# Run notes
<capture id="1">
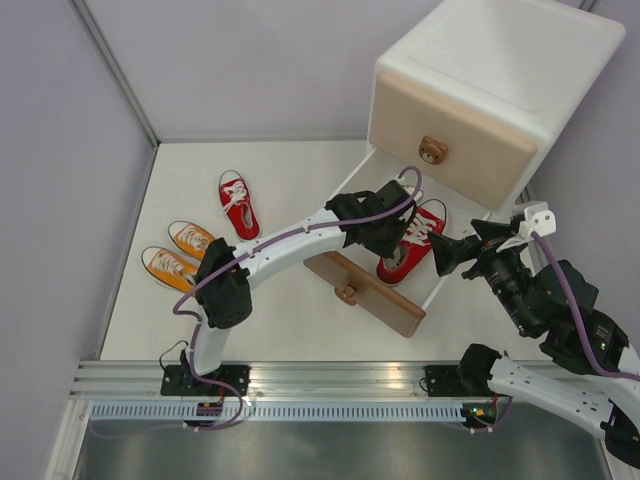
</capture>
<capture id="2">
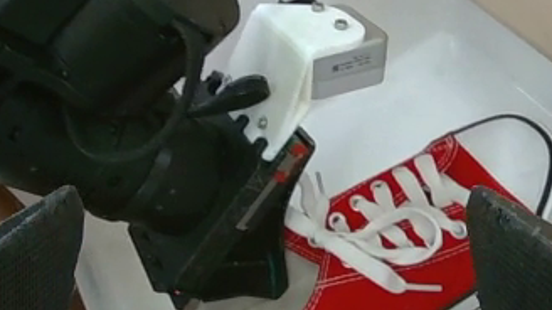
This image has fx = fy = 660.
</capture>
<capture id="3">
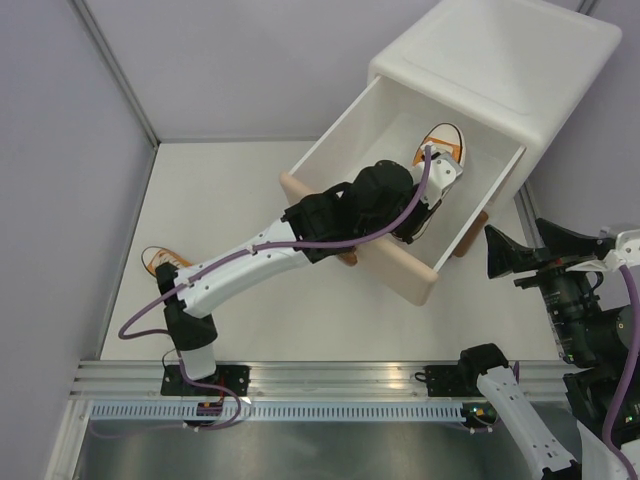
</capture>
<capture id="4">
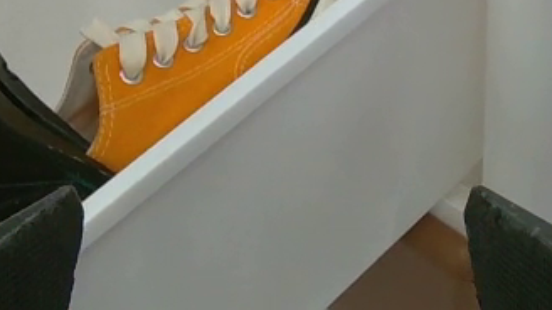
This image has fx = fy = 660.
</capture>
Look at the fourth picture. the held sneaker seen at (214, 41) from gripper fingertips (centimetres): 16
